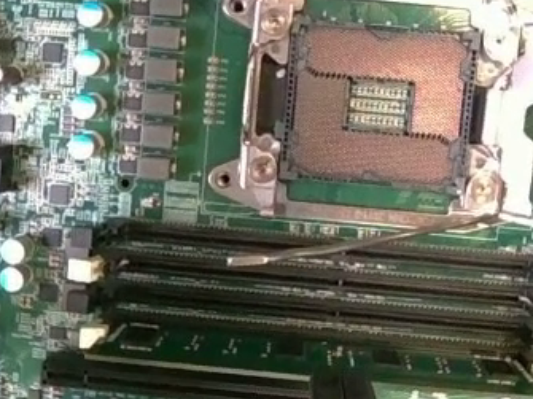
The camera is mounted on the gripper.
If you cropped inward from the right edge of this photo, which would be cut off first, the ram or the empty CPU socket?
The empty CPU socket
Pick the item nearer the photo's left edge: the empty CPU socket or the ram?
The ram
